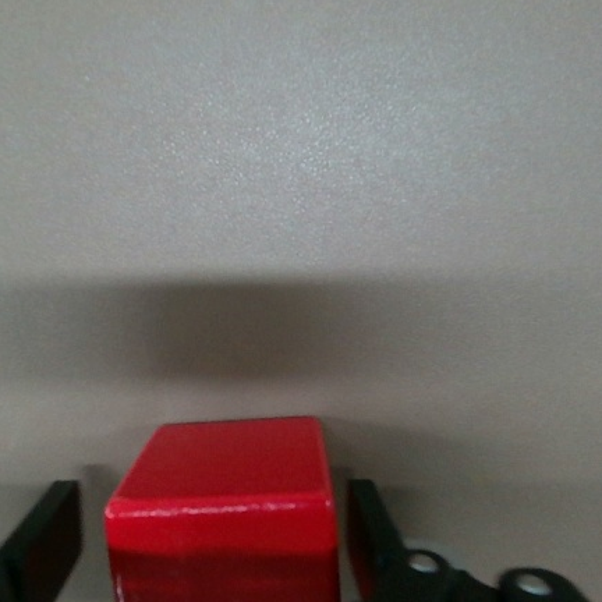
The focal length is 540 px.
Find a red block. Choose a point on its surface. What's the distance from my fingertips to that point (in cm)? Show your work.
Where the fingertips would meet: at (213, 500), depth ≈ 16.4 cm
Red block: at (222, 534), depth ≈ 10.8 cm
Ahead = object depth - fingertip depth = 10.8 - 16.4 = -5.6 cm
Right of the fingertips ≈ 0.5 cm
Down from the fingertips ≈ -1.4 cm
Distance = √(ahead² + right² + down²) = √((-5.6)² + 0.5² + (-1.4)²) = 5.8 cm
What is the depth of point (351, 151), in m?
0.147
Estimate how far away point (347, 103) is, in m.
0.146
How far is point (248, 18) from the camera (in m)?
0.145
